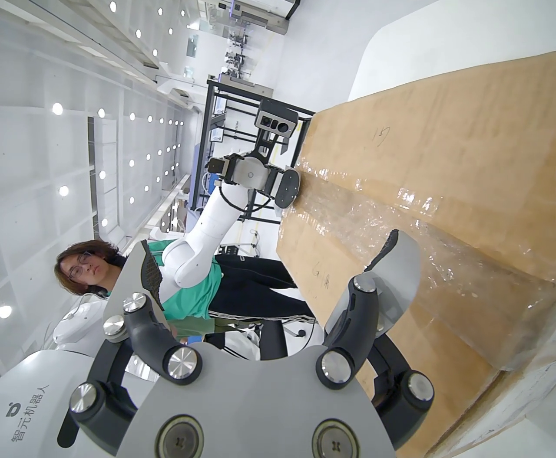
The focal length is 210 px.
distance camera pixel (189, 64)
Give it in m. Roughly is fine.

I'd estimate 4.68 m.

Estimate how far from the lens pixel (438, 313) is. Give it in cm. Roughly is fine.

11 cm from the camera.

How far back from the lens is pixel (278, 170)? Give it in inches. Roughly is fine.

Pixel (278, 170) sits about 13 in away.

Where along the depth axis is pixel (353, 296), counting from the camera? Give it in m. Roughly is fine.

Looks like 0.07 m.

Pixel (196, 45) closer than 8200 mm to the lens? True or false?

true

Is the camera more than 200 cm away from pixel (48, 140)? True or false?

true

